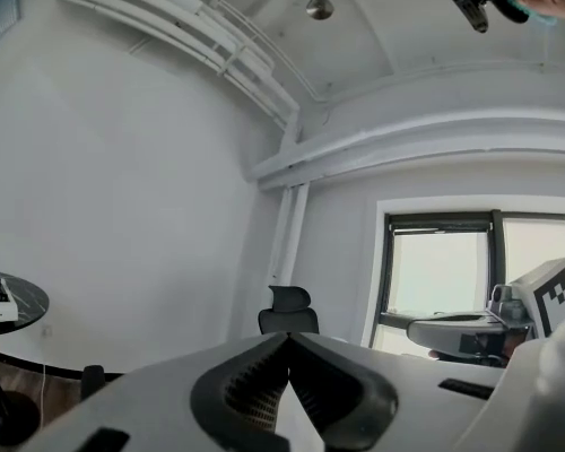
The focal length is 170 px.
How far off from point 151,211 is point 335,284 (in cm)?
155.9

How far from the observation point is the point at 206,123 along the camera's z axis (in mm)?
1516

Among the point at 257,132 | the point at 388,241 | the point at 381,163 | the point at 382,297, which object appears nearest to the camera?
the point at 381,163

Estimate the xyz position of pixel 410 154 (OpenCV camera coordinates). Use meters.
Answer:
(0.841, -0.503, 0.952)

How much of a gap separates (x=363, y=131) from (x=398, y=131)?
0.29 metres

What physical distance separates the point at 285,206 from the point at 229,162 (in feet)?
2.39

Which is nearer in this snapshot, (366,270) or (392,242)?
(366,270)

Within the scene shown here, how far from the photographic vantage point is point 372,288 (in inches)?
44.35

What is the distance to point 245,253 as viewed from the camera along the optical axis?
175.3 centimetres

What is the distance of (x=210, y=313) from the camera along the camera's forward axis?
55.06 inches

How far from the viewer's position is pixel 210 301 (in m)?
1.42

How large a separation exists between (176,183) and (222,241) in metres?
0.65

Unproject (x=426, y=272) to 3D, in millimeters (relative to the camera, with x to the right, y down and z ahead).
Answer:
(1211, 359, 1134)

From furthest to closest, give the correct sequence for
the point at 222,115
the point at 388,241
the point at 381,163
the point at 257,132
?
the point at 257,132 > the point at 222,115 > the point at 388,241 > the point at 381,163

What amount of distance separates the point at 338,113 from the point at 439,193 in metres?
1.42

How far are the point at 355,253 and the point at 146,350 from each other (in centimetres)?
188.4

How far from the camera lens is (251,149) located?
189.9cm

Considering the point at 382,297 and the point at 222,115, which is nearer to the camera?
the point at 382,297

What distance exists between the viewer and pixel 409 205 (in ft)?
4.01

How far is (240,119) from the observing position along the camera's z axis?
71.30 inches

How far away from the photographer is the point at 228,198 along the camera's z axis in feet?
5.45

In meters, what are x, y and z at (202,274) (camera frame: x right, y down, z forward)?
(-0.716, 0.416, 1.405)

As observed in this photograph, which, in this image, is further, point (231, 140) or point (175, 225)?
point (231, 140)
